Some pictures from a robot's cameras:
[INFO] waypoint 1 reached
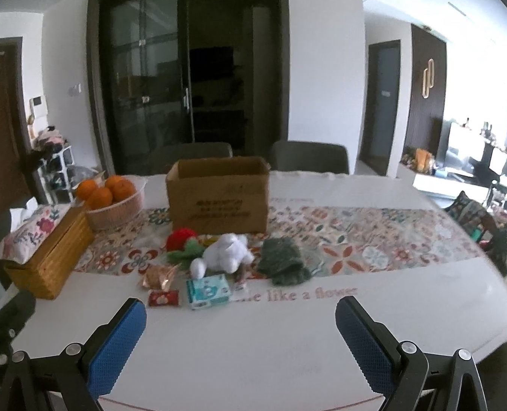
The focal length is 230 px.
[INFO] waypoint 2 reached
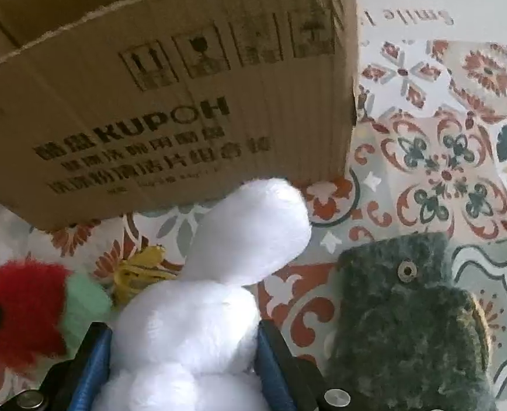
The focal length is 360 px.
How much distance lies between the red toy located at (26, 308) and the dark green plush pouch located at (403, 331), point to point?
Looks like 19.7 centimetres.
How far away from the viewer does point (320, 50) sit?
It's about 13.3 centimetres away.
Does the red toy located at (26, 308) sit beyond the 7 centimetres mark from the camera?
Yes.
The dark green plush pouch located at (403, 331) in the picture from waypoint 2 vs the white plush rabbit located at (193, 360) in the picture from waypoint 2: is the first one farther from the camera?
Yes.
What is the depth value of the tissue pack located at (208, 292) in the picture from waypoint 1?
The tissue pack located at (208, 292) in the picture from waypoint 1 sits about 37.2 centimetres away.
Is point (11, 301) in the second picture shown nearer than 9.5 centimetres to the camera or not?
No.
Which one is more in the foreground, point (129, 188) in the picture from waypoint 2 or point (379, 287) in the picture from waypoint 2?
Looks like point (379, 287) in the picture from waypoint 2.
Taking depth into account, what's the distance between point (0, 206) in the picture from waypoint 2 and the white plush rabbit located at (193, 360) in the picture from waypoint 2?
Roughly 28.9 centimetres in a straight line.
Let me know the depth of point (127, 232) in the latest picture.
It's 24.1 centimetres away.
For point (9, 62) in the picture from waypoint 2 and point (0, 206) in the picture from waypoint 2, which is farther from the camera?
Point (0, 206) in the picture from waypoint 2, by depth.
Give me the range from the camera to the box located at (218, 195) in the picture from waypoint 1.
Somewhere near 51.2 centimetres.
